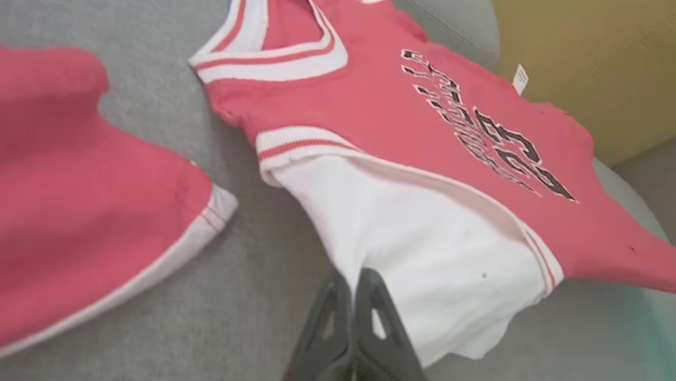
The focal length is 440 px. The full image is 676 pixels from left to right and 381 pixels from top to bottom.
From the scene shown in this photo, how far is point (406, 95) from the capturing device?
0.259 metres

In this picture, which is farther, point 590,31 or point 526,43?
point 526,43

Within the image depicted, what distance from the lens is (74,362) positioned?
0.401 ft

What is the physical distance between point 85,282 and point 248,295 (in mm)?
57

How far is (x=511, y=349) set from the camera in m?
0.242

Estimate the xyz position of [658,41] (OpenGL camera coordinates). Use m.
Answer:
(0.404, 0.189, -0.559)

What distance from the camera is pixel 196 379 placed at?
13.9 centimetres

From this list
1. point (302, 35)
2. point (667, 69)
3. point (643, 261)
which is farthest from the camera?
point (667, 69)

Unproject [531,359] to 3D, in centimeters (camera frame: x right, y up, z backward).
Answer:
(11.6, -10.1, -25.0)

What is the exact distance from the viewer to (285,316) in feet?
0.552

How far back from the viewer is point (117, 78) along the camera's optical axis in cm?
17.7

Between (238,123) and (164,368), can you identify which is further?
(238,123)

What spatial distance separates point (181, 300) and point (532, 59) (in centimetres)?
65.3

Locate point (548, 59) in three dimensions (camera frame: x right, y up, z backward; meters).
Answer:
(0.300, 0.186, -0.643)

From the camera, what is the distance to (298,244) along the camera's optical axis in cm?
18.9

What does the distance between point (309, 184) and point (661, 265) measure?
29.9cm

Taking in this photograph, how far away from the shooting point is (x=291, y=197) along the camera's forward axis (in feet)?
0.651

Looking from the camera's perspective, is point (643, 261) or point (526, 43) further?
point (526, 43)

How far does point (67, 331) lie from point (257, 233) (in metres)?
0.075

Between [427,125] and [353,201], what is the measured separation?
0.119 m

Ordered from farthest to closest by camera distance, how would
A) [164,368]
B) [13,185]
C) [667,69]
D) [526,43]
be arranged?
[526,43]
[667,69]
[164,368]
[13,185]

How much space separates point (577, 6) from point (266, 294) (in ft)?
2.103

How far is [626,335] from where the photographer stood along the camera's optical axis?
0.350 meters
